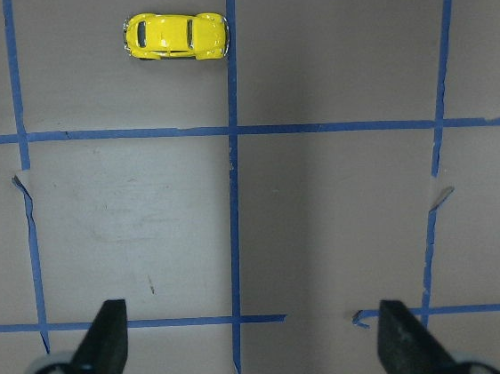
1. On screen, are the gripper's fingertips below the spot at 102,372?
No
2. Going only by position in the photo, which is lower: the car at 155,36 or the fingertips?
The fingertips
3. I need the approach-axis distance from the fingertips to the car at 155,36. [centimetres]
Around 29.1 cm
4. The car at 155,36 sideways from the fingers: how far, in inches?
Left 3.1 in
